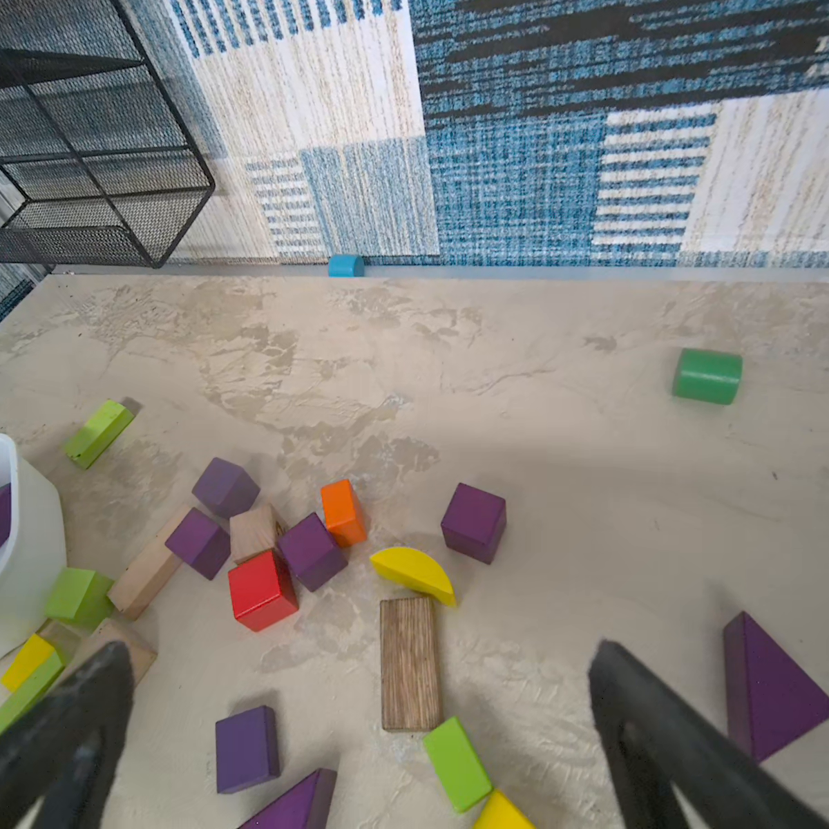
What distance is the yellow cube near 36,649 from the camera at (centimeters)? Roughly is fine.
31

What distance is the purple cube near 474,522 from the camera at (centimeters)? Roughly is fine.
27

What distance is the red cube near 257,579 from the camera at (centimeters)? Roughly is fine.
28

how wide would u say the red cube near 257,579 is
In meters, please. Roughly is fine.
0.04

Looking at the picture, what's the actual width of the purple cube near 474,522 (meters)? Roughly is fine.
0.03

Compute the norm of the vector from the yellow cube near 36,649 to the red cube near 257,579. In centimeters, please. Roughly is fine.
17

